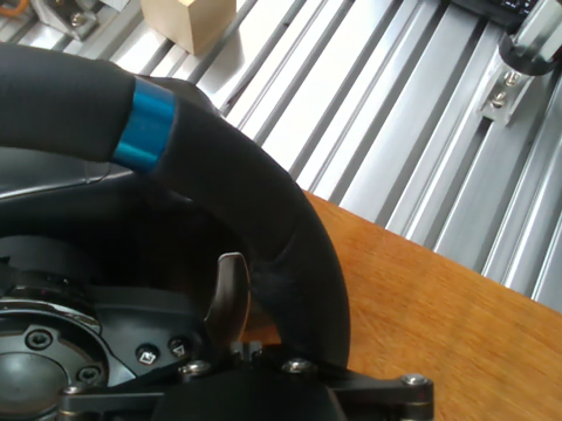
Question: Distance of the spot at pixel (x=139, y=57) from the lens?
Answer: The camera is 18.3 in from the spot at pixel (x=139, y=57).

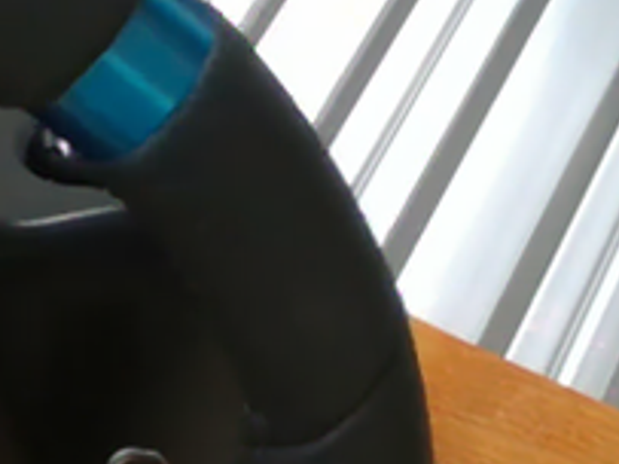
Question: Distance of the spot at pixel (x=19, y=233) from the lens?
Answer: The camera is 10.9 in from the spot at pixel (x=19, y=233).

